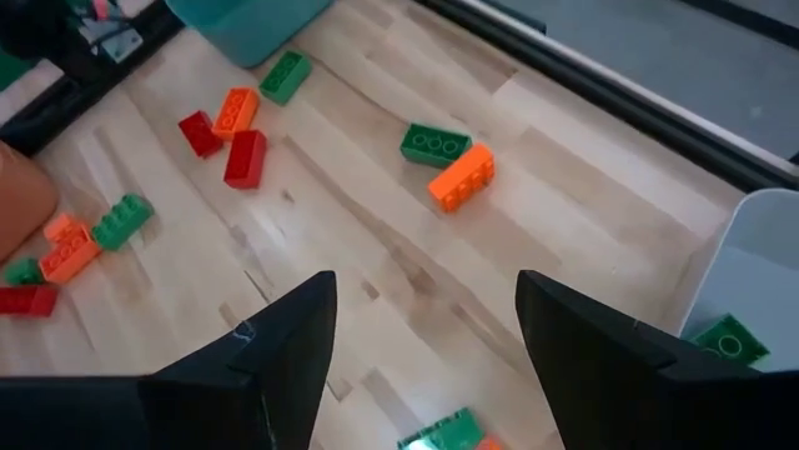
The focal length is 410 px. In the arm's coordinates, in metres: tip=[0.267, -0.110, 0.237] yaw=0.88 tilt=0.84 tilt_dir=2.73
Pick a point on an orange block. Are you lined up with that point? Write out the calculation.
Orange block: at (467, 175)
Going straight down, the gripper lands at: (498, 370)
Offset right in the image: about -0.010 m
Offset up in the image: about 0.161 m
Image right, in the arm's axes = (cos(yaw), sin(yaw)) = (cos(0.88), sin(0.88)) = (0.637, 0.771)
Image up, in the arm's axes = (-sin(yaw), cos(yaw)) = (-0.771, 0.637)
Move = offset right * image right + offset up * image up = -0.010 * (0.637, 0.771) + 0.161 * (-0.771, 0.637) = (-0.131, 0.095) m
Target = tip + move = (0.267, -0.110) + (-0.131, 0.095) = (0.136, -0.015) m
Distance to move = sqrt((-0.131)^2 + 0.095^2) = 0.162 m
Lined up (within 0.02 m)? 0.162 >= 0.02, so no
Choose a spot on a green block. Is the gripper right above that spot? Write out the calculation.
Green block: at (284, 80)
Going straight down, the gripper lands at: (498, 370)
Offset right in the image: about -0.214 m
Offset up in the image: about 0.321 m
Image right, in the arm's axes = (cos(yaw), sin(yaw)) = (cos(0.88), sin(0.88)) = (0.637, 0.771)
Image up, in the arm's axes = (-sin(yaw), cos(yaw)) = (-0.771, 0.637)
Move = offset right * image right + offset up * image up = -0.214 * (0.637, 0.771) + 0.321 * (-0.771, 0.637) = (-0.384, 0.039) m
Target = tip + move = (0.267, -0.110) + (-0.384, 0.039) = (-0.117, -0.071) m
Distance to move = sqrt((-0.384)^2 + 0.039^2) = 0.386 m
Lined up (within 0.02 m)? 0.386 >= 0.02, so no
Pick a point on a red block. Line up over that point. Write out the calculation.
Red block: at (247, 151)
Going straight down, the gripper lands at: (498, 370)
Offset right in the image: about -0.247 m
Offset up in the image: about 0.228 m
Image right, in the arm's axes = (cos(yaw), sin(yaw)) = (cos(0.88), sin(0.88)) = (0.637, 0.771)
Image up, in the arm's axes = (-sin(yaw), cos(yaw)) = (-0.771, 0.637)
Move = offset right * image right + offset up * image up = -0.247 * (0.637, 0.771) + 0.228 * (-0.771, 0.637) = (-0.333, -0.045) m
Target = tip + move = (0.267, -0.110) + (-0.333, -0.045) = (-0.066, -0.155) m
Distance to move = sqrt((-0.333)^2 + (-0.045)^2) = 0.336 m
Lined up before moving (within 0.02 m)? 0.336 >= 0.02, so no
